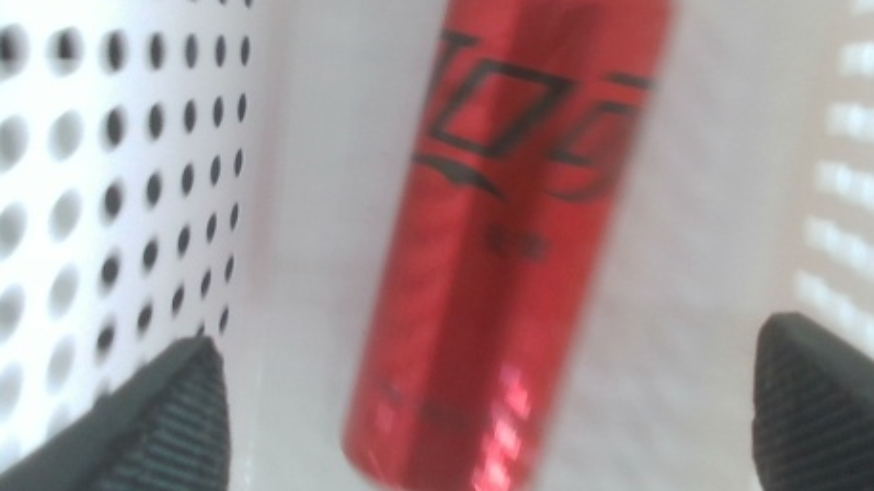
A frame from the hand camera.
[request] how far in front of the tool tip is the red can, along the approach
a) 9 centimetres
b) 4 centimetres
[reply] a) 9 centimetres
